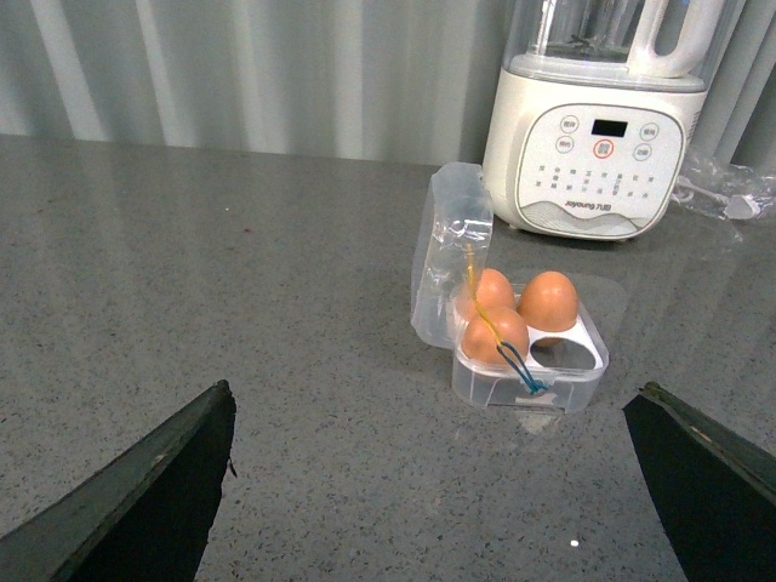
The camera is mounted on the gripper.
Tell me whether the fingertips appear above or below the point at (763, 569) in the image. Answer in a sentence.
The fingertips appear above the point at (763, 569) in the image.
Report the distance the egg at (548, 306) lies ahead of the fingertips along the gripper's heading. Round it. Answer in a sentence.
The forward distance from the fingertips along the approach axis to the egg at (548, 306) is 21 cm.
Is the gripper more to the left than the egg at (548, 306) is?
yes
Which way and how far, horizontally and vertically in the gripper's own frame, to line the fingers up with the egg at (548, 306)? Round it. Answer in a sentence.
To line the gripper up with the egg at (548, 306) in its own frame, it should move 10 cm right and 10 cm down.
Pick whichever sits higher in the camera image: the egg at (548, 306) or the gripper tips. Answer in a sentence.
The egg at (548, 306) is higher in the camera image.
